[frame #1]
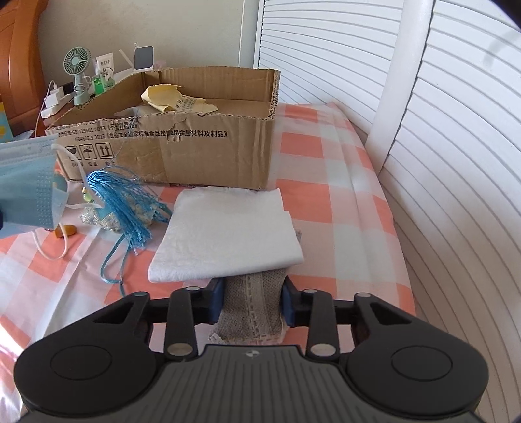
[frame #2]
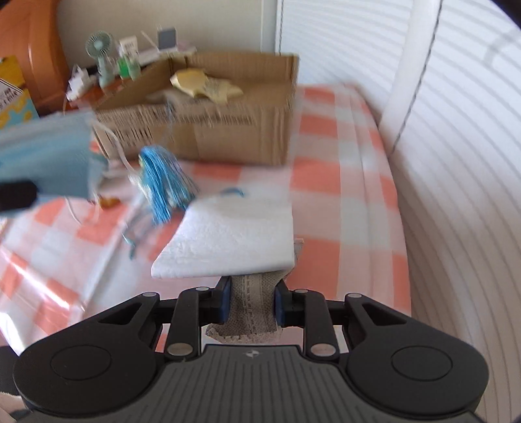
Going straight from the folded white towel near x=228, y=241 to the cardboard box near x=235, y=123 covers 13.1 centimeters.
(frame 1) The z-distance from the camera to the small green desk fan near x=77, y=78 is 54.3 centimeters.
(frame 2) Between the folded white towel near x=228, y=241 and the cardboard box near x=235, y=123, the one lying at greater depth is the cardboard box.
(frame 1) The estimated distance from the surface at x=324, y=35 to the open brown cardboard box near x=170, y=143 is 47.4 centimeters.
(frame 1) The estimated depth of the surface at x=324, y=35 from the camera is 40.8 centimeters.
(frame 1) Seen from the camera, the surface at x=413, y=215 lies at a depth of 28.0 centimeters.
